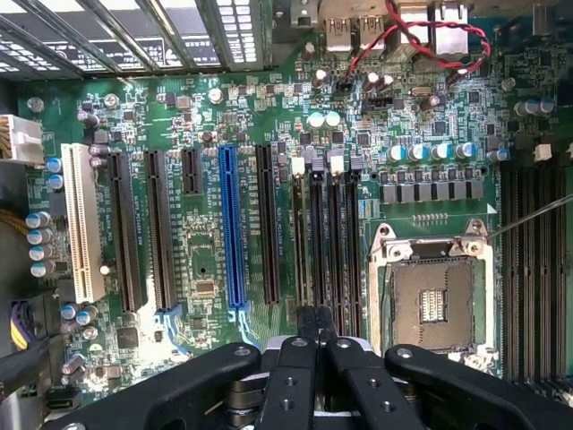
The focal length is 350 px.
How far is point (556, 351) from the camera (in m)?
0.217
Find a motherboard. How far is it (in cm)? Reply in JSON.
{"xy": [216, 203], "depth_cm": 20.6}
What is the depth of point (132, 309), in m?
0.196
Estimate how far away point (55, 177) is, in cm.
19.3
